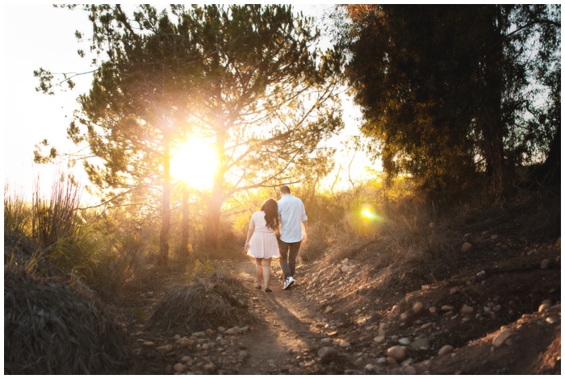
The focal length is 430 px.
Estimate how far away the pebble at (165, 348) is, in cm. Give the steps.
Opposite edges: (156, 350), (172, 346)
Physical span: about 19.0 cm
Span in pixels = sqrt((172 - 156)^2 + (350 - 346)^2) = 16 px
Distance from the camera = focal length * physical span / span in pixels = 430 * 19.0 / 16 = 510.6 cm
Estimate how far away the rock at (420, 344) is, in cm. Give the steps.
Opposite edges: (410, 344), (429, 344)
Physical span: about 19.9 cm
Span in pixels = 429 - 410 = 19 px
Distance from the camera = focal length * physical span / span in pixels = 430 * 19.9 / 19 = 450.4 cm
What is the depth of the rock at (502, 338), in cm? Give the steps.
Opposite edges: (493, 346), (511, 329)
Physical span: about 21.8 cm
Span in pixels = sqrt((511 - 493)^2 + (346 - 329)^2) = 25 px
Distance from the camera = focal length * physical span / span in pixels = 430 * 21.8 / 25 = 375.0 cm
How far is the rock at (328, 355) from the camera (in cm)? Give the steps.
Opposite edges: (317, 354), (337, 354)
Physical span: about 20.4 cm
Span in pixels = 337 - 317 = 20 px
Distance from the camera = focal length * physical span / span in pixels = 430 * 20.4 / 20 = 438.6 cm
